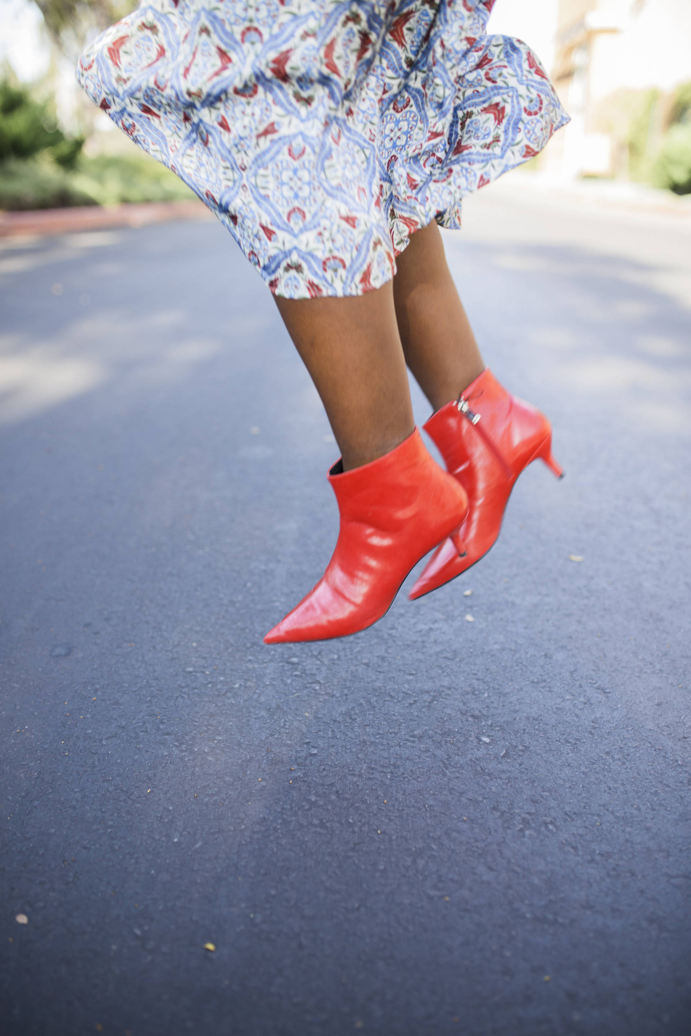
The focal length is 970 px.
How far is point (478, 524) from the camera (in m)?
0.839
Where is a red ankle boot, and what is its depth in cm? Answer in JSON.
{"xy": [484, 467], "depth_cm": 83.4}
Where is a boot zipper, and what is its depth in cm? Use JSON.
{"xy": [483, 434], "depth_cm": 82.6}
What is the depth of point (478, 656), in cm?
86.1
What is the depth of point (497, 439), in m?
0.833
